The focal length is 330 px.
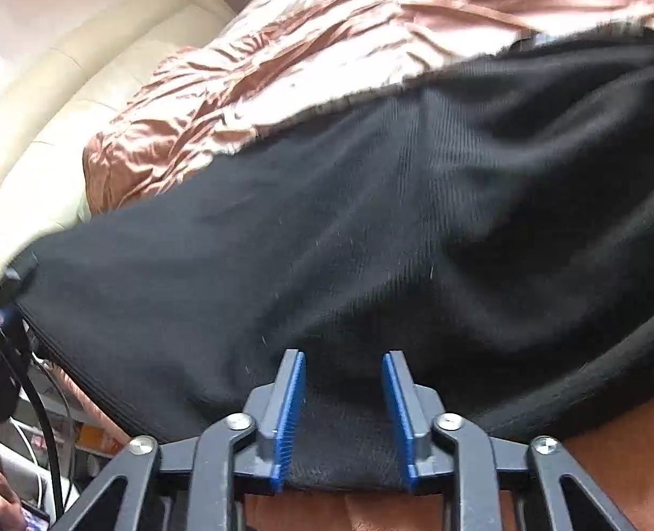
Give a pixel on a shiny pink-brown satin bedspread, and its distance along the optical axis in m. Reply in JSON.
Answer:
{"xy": [400, 22], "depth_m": 0.392}

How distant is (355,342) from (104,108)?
4.008 feet

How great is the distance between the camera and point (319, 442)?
125 mm

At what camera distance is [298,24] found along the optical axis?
0.727 m

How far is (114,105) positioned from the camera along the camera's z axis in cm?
89.7

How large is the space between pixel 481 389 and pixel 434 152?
0.124 m

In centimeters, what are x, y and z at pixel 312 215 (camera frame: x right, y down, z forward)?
(-0.9, -3.0, 20.2)

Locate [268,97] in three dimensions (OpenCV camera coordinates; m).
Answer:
(-0.097, -0.272, 0.485)

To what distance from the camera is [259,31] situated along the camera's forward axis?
79.0 centimetres

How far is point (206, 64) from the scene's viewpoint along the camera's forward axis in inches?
30.82

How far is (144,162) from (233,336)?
23.87 inches

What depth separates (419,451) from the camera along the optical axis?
67mm

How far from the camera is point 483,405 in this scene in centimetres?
10.7

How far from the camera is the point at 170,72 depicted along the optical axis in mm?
773

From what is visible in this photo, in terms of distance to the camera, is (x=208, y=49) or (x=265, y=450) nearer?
(x=265, y=450)

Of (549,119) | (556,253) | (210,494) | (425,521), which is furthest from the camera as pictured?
(549,119)

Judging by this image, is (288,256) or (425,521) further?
(288,256)

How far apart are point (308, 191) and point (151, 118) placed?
2.097ft
